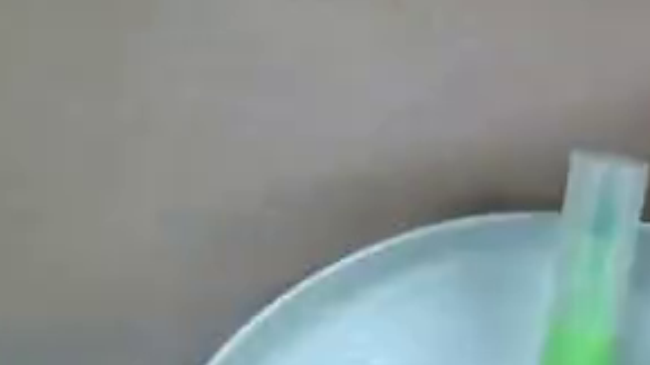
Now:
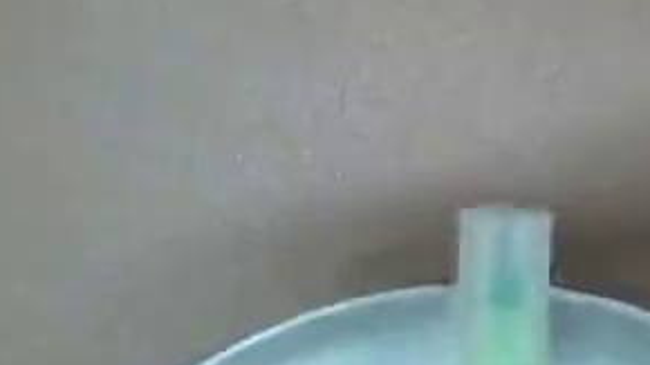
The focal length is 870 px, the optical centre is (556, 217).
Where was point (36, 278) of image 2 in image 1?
[153, 215]
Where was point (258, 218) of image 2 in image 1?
[345, 165]
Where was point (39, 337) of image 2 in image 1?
[155, 266]
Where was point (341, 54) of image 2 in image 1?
[418, 22]
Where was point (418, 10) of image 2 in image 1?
out of view
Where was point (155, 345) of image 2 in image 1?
[255, 275]
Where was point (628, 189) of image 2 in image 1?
out of view
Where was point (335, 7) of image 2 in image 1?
out of view
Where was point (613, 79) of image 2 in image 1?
out of view
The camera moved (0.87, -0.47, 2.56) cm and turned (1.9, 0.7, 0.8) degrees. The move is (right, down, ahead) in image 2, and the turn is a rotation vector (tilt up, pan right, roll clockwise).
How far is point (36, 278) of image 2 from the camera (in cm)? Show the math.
Same point in image 1: (153, 215)
Lens distortion: small
With the camera's turn undone = (153, 215) rotated by (-1.9, -0.7, -0.8) degrees = (140, 250)
Shift in x = 140 - 36 = 104 px
Pixels from centre = 140 - 556 = -416 px
Depth = (focal length * move right - pixels from centre * move ahead) / shift = (870 * 0.87 - (-416) * 2.56) / 104 = (756.9 - (-1064.96)) / 104 = 1821.86 / 104 = 17.5 cm
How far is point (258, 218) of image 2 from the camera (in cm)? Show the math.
Same point in image 1: (345, 165)
Lens distortion: small
With the camera's turn undone = (345, 165) rotated by (-1.9, -0.7, -0.8) degrees = (334, 197)
Shift in x = 334 - 258 = 76 px
Pixels from centre = 334 - 556 = -222 px
Depth = (focal length * move right - pixels from centre * move ahead) / shift = (870 * 0.87 - (-222) * 2.56) / 76 = (756.9 - (-568.32)) / 76 = 1325.22 / 76 = 17.4 cm
